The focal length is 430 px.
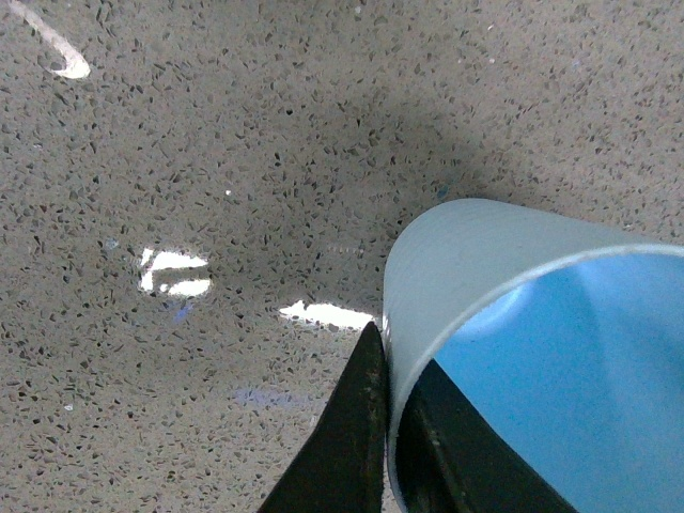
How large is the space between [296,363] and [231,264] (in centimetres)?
4.6

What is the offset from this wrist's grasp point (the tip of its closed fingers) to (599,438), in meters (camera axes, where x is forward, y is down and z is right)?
(0.015, 0.027, 0.062)

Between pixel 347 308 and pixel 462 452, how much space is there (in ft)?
0.341

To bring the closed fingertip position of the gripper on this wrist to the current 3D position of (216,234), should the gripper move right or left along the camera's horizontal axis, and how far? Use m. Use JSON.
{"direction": "left", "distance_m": 0.053}

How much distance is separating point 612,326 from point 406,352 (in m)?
0.083

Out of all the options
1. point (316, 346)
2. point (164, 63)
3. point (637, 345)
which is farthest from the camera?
point (316, 346)

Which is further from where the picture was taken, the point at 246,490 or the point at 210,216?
the point at 246,490

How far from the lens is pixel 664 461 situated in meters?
0.103

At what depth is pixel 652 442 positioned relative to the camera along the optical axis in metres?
0.107

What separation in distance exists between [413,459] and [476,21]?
0.151m

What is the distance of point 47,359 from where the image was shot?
14.7cm

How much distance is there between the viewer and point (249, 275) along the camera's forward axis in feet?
0.510

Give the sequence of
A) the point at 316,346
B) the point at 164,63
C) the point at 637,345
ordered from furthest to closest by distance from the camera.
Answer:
1. the point at 316,346
2. the point at 164,63
3. the point at 637,345

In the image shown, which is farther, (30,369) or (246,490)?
(246,490)

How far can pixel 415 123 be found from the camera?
0.157m

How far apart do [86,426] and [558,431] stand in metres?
0.160

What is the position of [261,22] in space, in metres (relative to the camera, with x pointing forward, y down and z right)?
(0.141, -0.080, -0.027)

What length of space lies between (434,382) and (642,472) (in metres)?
0.071

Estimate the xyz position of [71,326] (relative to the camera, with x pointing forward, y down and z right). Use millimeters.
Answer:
(147, 22, -94)

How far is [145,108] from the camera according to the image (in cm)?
13.9

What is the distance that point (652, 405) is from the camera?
0.363 ft

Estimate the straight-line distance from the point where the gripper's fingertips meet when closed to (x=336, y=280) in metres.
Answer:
0.063

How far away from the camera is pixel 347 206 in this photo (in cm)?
15.8

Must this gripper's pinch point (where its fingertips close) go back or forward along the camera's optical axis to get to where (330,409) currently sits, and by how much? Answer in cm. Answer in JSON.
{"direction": "back", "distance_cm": 3.1}

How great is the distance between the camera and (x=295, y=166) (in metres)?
0.151

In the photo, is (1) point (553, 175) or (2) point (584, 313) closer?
(2) point (584, 313)

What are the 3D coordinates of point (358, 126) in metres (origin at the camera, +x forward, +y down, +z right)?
(0.153, -0.049, 0.006)
